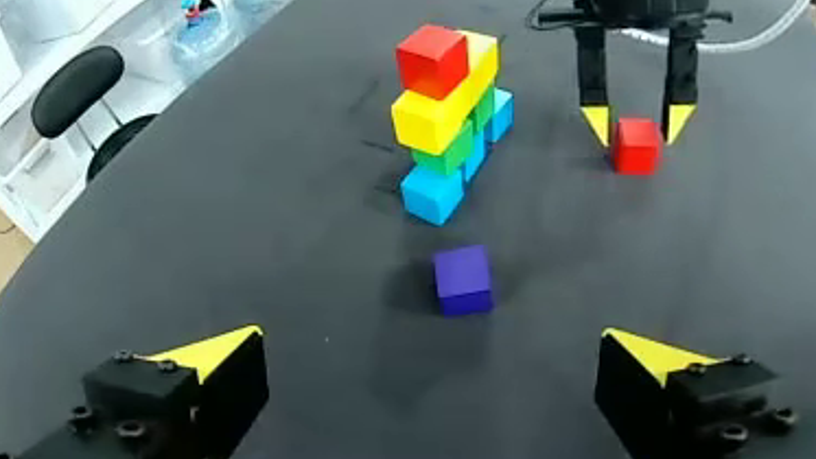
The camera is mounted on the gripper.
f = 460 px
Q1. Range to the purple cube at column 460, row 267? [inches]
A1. 10.2 in

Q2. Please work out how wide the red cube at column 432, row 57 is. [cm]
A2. 4.1 cm

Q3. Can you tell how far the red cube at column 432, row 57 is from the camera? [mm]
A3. 245 mm

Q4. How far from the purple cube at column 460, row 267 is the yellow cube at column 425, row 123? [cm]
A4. 8.5 cm

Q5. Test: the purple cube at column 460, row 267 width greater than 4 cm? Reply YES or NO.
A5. NO

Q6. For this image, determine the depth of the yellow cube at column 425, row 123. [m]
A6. 0.263 m

